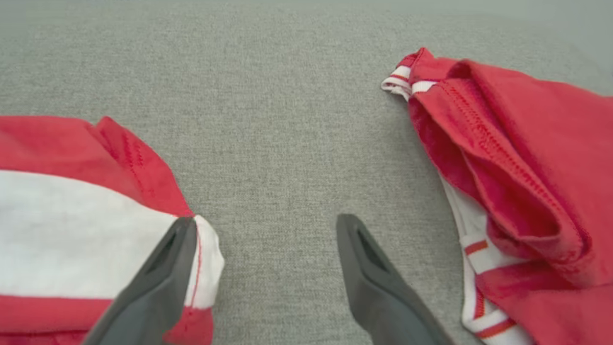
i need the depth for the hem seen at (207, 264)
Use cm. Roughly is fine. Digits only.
11

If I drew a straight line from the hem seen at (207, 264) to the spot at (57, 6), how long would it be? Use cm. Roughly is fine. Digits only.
28

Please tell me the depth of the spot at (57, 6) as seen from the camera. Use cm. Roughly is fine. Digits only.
26

